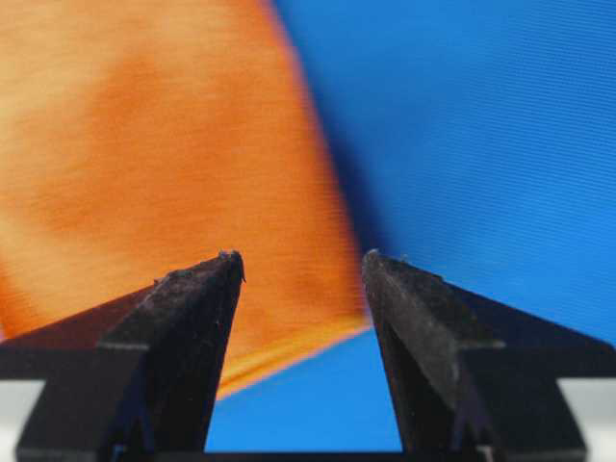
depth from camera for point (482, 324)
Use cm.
About 9.5 centimetres.
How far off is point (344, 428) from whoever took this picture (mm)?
It's roughly 246 millimetres from the lens.
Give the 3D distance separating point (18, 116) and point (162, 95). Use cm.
My estimate is 5.9 centimetres.
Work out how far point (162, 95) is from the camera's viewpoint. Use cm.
That's 24.4 centimetres.
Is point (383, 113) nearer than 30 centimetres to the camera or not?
Yep
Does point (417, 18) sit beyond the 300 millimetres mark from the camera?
Nope
